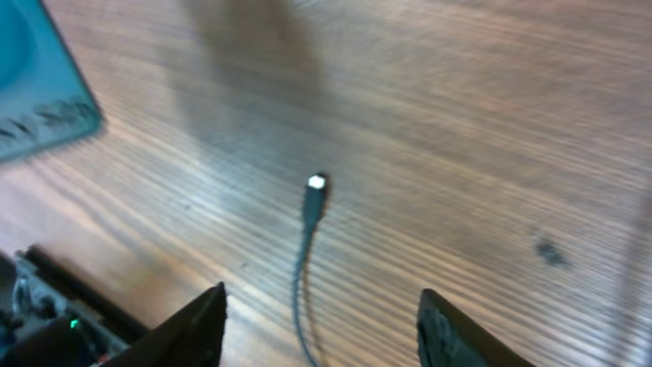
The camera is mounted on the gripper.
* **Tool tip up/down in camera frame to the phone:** Up
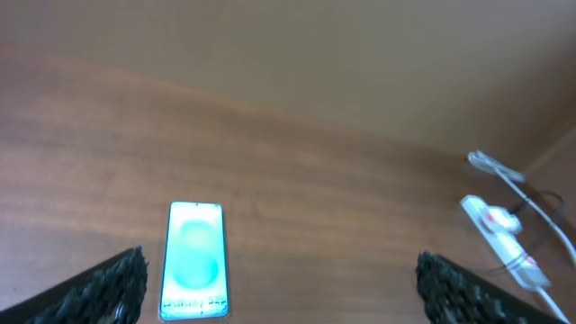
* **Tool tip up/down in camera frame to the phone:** Down
